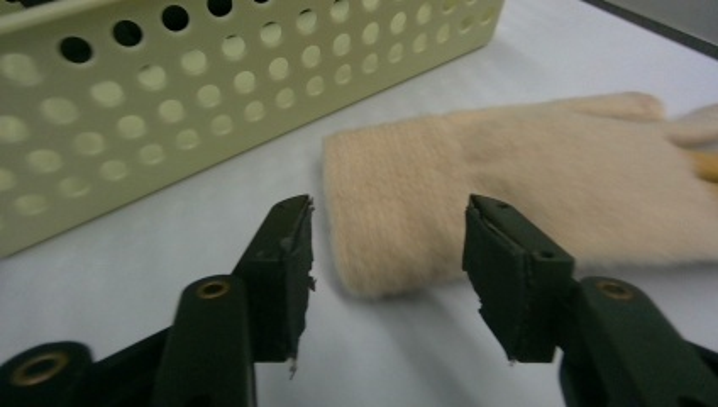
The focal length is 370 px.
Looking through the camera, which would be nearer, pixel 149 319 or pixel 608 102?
pixel 149 319

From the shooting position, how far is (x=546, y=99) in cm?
19.1

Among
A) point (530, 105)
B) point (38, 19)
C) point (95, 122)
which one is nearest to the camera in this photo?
point (38, 19)

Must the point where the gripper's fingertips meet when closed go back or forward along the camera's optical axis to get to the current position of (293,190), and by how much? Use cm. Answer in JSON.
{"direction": "forward", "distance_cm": 5.0}

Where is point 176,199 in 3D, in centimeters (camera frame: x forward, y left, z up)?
(16.2, 8.0, 0.2)

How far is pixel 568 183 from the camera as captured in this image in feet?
0.406

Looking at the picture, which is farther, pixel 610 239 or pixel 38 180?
pixel 38 180

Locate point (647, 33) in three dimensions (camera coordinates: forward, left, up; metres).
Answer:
(0.221, -0.175, 0.103)

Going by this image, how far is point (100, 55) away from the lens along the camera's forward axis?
0.381ft

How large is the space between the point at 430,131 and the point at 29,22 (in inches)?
5.18

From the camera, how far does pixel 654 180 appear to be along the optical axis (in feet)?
0.415

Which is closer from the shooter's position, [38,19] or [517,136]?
[38,19]

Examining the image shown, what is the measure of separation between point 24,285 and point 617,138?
235 mm

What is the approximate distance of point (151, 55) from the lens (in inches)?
4.89

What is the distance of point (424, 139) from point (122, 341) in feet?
0.436

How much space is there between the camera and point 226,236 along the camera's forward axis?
5.95 inches

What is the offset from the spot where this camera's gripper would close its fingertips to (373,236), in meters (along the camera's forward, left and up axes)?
(0.012, 0.004, -0.005)

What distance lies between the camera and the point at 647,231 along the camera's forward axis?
0.114m

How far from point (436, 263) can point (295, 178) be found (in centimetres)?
7.7

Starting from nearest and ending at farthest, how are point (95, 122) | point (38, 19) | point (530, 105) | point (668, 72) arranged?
point (38, 19)
point (95, 122)
point (530, 105)
point (668, 72)

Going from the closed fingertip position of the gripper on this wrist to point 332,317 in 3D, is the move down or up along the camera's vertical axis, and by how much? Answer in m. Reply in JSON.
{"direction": "down", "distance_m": 0.034}

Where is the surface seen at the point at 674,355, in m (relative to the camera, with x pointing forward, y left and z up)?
(0.052, -0.045, -0.022)

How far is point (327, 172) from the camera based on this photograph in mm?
143

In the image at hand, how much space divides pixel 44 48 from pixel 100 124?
0.029 m

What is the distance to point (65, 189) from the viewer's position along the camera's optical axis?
0.459ft

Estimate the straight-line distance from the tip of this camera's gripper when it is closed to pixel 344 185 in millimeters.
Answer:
31

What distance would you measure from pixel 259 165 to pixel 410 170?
0.074 m
